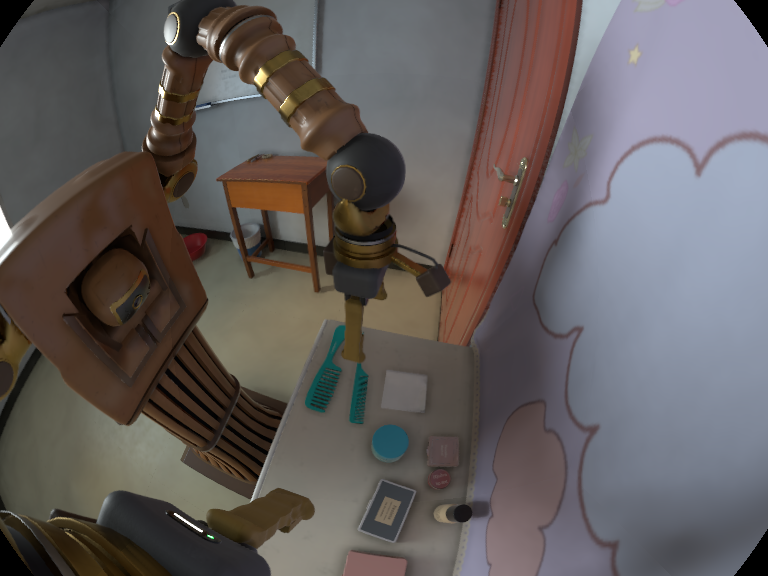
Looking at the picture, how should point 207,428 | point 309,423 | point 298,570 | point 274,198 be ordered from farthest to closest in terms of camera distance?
point 274,198
point 207,428
point 309,423
point 298,570

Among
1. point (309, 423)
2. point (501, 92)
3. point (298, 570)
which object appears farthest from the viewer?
point (501, 92)

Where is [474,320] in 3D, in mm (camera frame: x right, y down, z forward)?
(252, 90, 729)

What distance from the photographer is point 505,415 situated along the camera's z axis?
35.5cm

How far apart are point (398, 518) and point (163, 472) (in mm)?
1287

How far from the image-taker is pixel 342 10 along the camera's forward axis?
2.808 ft

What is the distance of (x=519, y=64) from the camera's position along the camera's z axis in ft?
1.747

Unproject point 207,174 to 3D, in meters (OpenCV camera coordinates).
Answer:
(-1.360, -0.875, 1.674)

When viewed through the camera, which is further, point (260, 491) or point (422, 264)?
point (422, 264)

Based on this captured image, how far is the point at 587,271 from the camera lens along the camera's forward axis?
0.736ft

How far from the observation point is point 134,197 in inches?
10.31

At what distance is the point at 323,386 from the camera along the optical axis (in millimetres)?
506

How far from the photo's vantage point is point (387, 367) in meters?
0.553

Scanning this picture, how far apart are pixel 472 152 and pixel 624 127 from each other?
1265 millimetres

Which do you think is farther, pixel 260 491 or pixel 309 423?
pixel 309 423

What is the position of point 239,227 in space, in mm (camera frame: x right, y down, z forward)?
(-901, -377, 1512)

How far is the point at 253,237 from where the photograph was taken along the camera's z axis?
1784 millimetres

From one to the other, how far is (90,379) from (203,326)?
1434mm

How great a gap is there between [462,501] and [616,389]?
14.25 inches

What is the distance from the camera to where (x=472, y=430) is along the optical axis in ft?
1.496

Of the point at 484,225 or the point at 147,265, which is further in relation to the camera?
the point at 484,225

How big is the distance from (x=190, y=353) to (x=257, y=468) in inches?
21.19

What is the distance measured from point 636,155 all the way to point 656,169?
1.07 inches
